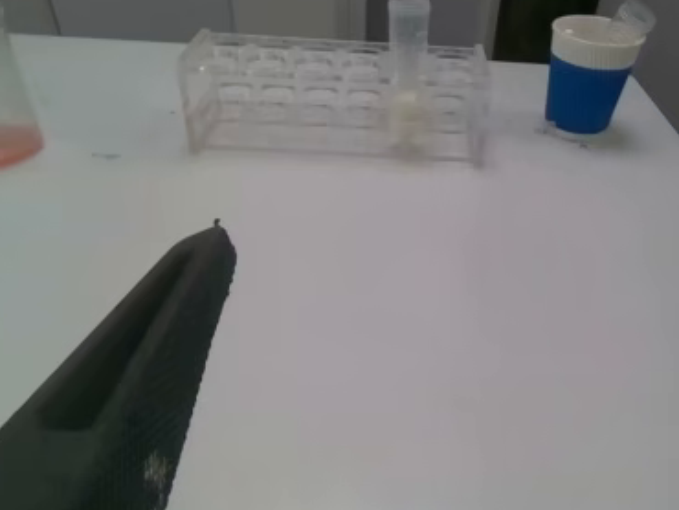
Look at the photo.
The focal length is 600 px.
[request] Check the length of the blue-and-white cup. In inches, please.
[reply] 4.0
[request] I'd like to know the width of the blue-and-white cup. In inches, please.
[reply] 2.5
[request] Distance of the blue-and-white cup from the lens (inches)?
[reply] 18.9
